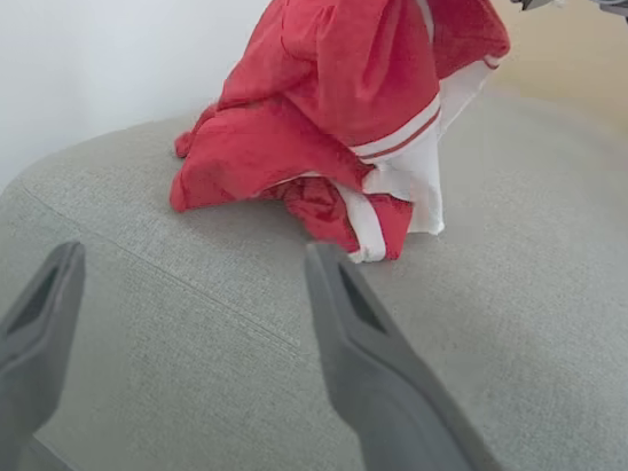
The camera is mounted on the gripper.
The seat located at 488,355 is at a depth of 38.1 centimetres.
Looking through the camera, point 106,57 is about 65.2 centimetres away.
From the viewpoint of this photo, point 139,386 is 38.5 centimetres away.
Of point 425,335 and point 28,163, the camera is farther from point 28,163.
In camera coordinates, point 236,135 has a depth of 39.3 centimetres.
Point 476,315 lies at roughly 40.8 centimetres from the camera.
